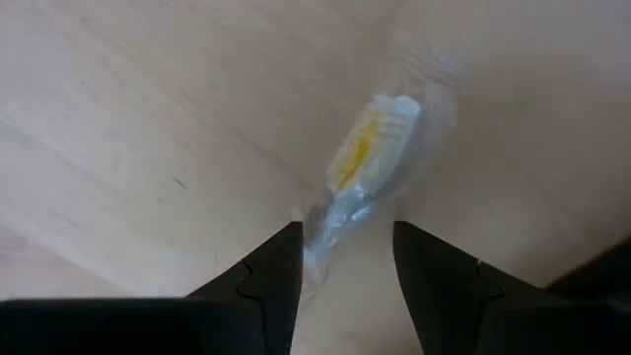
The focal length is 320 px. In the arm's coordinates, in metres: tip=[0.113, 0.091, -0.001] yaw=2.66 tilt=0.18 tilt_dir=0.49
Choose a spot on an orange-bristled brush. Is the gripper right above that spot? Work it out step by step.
Orange-bristled brush: at (364, 169)
Where the gripper would land: (347, 222)
Gap right in the image ≈ 0.005 m
Gap up in the image ≈ 0.021 m
Image right, in the arm's axes = (cos(yaw), sin(yaw)) = (cos(2.66), sin(2.66)) = (-0.886, 0.463)
Image up, in the arm's axes = (-sin(yaw), cos(yaw)) = (-0.463, -0.886)
Move = gap right × image right + gap up × image up = 0.005 × (-0.886, 0.463) + 0.021 × (-0.463, -0.886) = (-0.014, -0.016) m
Target = tip + move = (0.113, 0.091) + (-0.014, -0.016) = (0.099, 0.075) m
Length of the move = √((-0.014)² + (-0.016)²) = 0.021 m
Lined up (within 0.02 m)? 0.021 ≥ 0.02, so no
